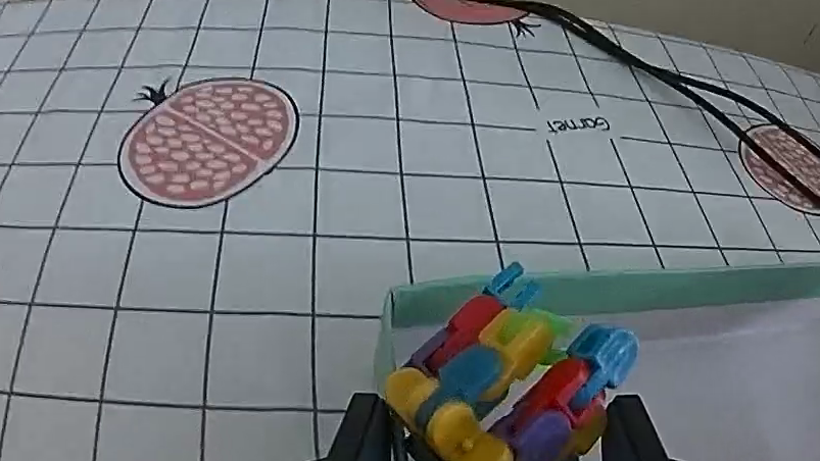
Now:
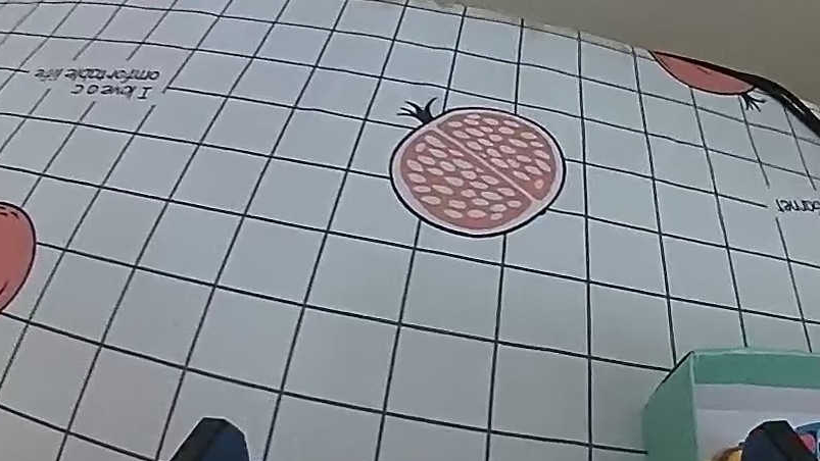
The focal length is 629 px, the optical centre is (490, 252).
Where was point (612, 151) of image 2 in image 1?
[354, 99]
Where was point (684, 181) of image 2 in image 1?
[436, 116]
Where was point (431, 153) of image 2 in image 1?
[160, 132]
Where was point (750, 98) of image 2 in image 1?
[521, 24]
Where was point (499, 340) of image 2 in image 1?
[215, 309]
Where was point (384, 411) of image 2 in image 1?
[101, 399]
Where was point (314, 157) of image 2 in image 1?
[49, 157]
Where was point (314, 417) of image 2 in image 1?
[39, 414]
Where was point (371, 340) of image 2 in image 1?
[89, 328]
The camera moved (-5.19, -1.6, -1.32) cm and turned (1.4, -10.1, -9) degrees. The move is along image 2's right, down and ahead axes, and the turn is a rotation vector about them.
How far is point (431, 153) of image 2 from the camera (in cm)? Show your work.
Same point in image 1: (160, 132)
Lens distortion: too large to triangulate
Depth by eye ≈ 23.3 cm
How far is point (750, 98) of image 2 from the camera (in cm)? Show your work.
Same point in image 1: (521, 24)
Lens distortion: too large to triangulate
Depth by eye ≈ 30.5 cm
